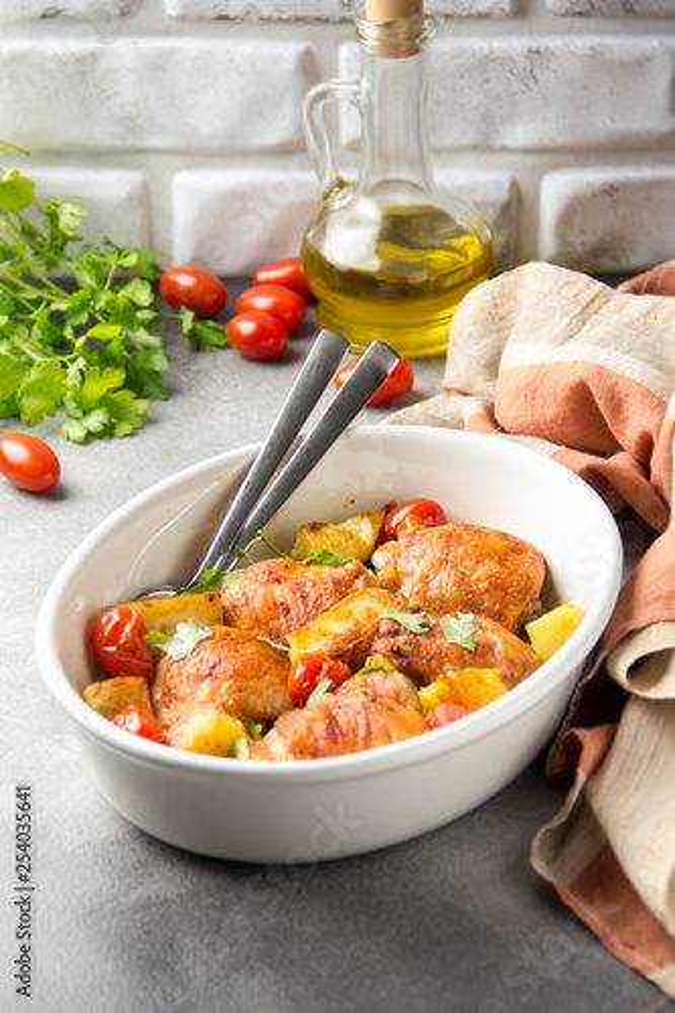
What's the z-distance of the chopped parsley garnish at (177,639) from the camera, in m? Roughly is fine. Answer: Approx. 0.81m
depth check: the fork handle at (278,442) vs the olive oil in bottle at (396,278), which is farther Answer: The olive oil in bottle
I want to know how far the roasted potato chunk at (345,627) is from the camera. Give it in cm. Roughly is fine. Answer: Approx. 81cm
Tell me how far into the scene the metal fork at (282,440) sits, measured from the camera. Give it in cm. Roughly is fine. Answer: Approx. 89cm
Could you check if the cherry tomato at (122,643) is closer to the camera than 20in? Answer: No
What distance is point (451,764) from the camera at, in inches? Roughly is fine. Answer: Approx. 28in
